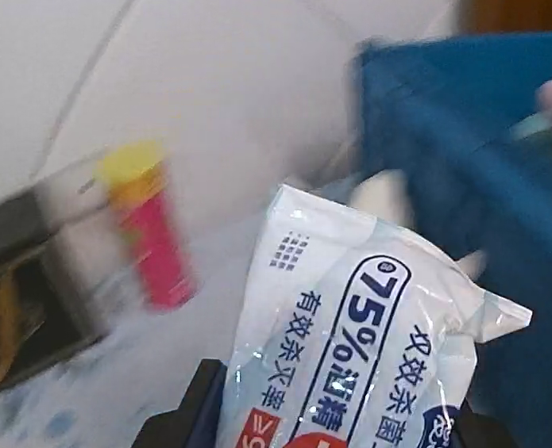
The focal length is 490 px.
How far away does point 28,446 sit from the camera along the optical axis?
1.522ft

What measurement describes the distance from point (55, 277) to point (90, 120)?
0.200 meters

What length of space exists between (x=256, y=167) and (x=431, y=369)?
0.655 m

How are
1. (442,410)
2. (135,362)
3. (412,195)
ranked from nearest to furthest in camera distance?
1. (442,410)
2. (412,195)
3. (135,362)

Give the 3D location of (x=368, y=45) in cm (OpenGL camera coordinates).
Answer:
(8.6, 17.4, -44.7)

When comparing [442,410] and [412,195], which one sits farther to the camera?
[412,195]

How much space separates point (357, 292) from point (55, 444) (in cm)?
50.7

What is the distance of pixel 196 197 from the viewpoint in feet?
2.327

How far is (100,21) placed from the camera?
507 millimetres

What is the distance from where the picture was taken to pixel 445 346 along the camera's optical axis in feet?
0.310

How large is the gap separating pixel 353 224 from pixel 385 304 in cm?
2.4

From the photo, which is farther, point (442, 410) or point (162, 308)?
point (162, 308)

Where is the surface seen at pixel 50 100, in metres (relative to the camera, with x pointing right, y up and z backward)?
(-0.270, 0.148, -0.527)

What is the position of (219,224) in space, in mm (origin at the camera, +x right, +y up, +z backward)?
(-85, -1, -734)

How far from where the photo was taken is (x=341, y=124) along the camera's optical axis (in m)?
0.775

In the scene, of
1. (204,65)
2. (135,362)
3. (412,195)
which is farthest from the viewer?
(204,65)

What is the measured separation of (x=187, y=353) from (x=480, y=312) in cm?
49.6

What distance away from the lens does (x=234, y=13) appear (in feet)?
1.920

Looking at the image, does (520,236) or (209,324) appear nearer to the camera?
(520,236)

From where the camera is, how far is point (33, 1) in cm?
45.4

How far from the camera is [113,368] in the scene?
1.789 ft

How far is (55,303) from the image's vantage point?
0.507 meters

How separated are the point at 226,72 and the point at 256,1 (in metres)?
0.102
